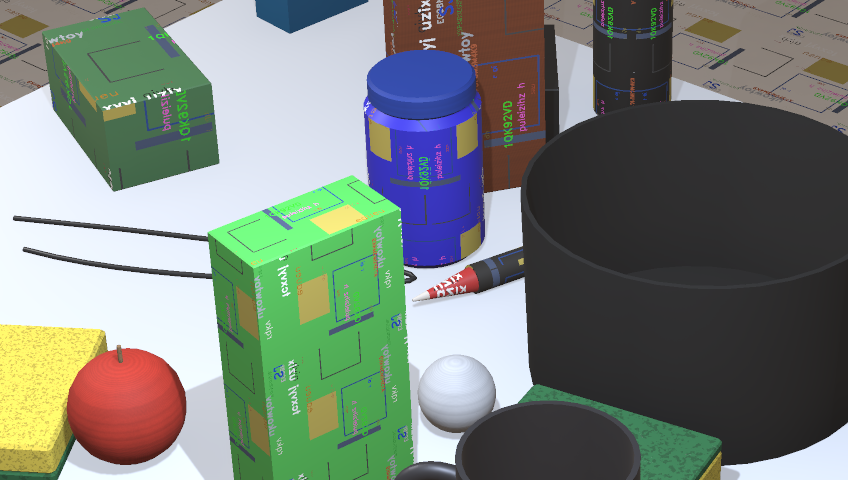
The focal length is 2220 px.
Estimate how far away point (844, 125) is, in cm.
296.8
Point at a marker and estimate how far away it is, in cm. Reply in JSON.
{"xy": [480, 276], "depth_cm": 132.4}
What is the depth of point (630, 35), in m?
1.458
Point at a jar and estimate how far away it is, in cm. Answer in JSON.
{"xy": [428, 152], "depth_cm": 131.0}
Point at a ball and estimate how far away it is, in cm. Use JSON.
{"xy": [456, 393], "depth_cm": 119.2}
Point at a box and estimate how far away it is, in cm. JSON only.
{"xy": [131, 98], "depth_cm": 143.2}
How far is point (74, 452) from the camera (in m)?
1.217
